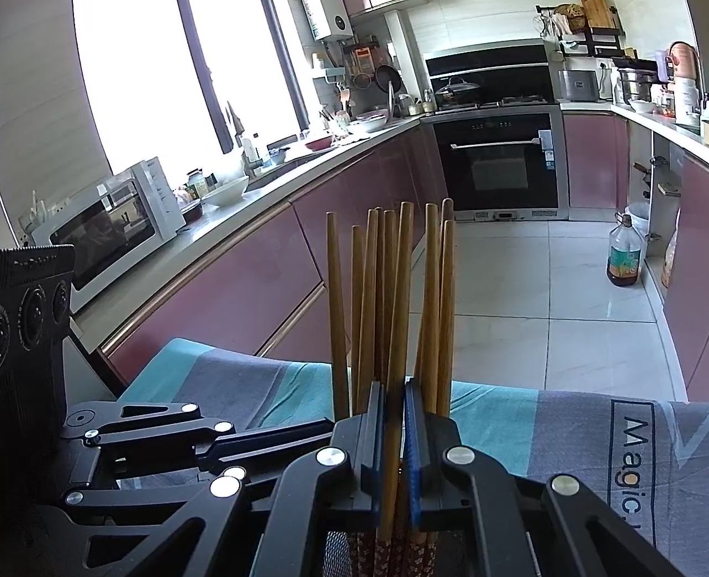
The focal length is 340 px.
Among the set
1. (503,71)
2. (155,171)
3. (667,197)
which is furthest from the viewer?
(503,71)

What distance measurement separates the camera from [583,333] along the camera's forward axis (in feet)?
3.69

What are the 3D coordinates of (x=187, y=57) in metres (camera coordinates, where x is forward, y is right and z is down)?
(1.282, -0.883, -1.178)

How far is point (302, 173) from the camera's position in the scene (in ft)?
3.60

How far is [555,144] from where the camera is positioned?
1.64 metres

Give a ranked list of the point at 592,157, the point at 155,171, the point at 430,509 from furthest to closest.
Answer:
the point at 592,157 → the point at 155,171 → the point at 430,509

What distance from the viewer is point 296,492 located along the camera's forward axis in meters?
0.06

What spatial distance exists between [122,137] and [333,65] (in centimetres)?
155.2

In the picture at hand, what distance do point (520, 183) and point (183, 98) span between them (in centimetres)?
200.1

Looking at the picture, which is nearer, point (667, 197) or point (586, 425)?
point (586, 425)

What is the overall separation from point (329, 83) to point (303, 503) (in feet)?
7.91

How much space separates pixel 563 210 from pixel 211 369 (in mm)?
2184

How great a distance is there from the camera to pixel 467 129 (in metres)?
1.87

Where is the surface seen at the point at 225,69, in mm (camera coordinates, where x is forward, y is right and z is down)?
(1516, -754, -1223)

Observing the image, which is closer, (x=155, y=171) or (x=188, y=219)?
(x=155, y=171)

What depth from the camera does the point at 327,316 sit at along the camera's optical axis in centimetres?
120.9

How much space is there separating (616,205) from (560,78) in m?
0.89

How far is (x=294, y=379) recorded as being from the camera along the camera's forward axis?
34.7 cm

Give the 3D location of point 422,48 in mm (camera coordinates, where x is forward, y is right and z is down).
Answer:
(2117, 459, -1869)

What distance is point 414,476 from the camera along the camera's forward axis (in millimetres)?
71

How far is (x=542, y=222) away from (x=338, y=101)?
5.207 ft

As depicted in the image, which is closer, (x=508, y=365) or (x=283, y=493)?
(x=283, y=493)

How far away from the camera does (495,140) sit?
6.004 feet
